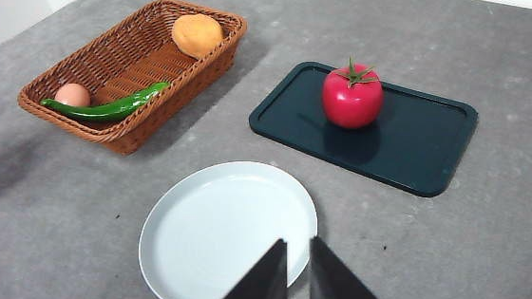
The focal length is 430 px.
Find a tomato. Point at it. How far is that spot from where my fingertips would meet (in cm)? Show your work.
Where the fingertips would meet: pixel (299, 252), depth ≈ 12.3 cm
Tomato: pixel (352, 97), depth ≈ 50.3 cm
Ahead = object depth - fingertip depth = 50.3 - 12.3 = 38.0 cm
Right of the fingertips ≈ 6.6 cm
Down from the fingertips ≈ -9.1 cm
Straight-line distance = √(ahead² + right² + down²) = √(38.0² + 6.6² + (-9.1)²) = 39.6 cm
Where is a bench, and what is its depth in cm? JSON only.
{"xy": [517, 246], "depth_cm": 42.6}
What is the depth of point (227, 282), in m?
0.42
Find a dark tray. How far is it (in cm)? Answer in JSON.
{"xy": [422, 141], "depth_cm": 52.4}
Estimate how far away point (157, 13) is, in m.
0.70
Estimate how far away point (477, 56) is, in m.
0.64
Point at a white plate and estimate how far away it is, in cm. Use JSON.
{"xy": [189, 241], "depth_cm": 45.5}
